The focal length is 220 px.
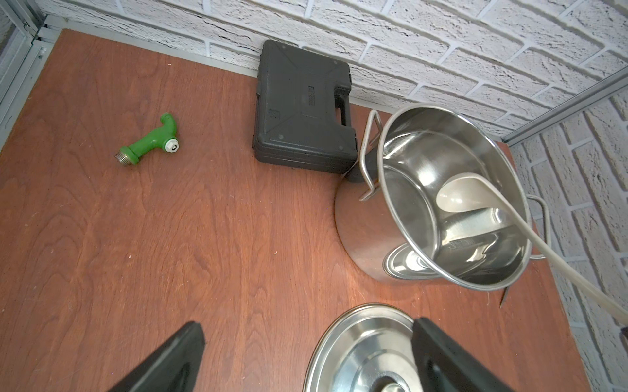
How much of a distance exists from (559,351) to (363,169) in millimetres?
641

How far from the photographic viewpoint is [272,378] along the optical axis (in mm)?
314

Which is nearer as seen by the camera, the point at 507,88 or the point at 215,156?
the point at 215,156

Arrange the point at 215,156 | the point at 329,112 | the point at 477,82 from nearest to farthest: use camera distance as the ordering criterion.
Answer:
the point at 215,156 → the point at 329,112 → the point at 477,82

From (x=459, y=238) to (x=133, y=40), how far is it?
0.726 metres

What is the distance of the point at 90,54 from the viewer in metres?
0.380

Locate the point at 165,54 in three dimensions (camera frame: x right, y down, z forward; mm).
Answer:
(-288, -278, 441)

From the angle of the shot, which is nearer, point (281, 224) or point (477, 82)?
point (281, 224)

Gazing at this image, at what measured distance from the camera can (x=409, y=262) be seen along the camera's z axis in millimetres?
284

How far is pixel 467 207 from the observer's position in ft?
1.183

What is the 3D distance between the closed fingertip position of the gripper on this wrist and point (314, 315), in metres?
0.288

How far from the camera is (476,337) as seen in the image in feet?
1.424

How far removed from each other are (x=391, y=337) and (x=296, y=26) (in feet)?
1.824

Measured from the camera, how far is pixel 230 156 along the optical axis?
1.307 feet

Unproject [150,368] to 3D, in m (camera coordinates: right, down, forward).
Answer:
(-0.049, 0.048, 0.067)

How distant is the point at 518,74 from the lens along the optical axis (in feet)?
1.686

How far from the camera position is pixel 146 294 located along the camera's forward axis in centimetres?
30.0

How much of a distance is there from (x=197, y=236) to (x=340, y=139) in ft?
0.929

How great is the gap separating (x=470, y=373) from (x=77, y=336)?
1.319 ft

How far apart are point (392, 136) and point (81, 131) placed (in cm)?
48.7

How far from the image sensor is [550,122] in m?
0.610

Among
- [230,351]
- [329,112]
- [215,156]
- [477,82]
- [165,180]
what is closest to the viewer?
[230,351]

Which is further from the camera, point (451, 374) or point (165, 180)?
point (165, 180)

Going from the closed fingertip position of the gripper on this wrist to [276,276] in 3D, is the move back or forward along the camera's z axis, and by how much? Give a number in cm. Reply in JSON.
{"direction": "forward", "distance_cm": 26.2}

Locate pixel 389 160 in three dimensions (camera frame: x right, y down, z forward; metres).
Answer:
(0.155, -0.075, 0.425)

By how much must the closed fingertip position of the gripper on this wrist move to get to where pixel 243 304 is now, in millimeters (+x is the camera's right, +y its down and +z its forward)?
(-98, 93, 236)

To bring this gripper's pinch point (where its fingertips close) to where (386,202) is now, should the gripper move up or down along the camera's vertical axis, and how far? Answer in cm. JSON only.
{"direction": "up", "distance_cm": 4.9}
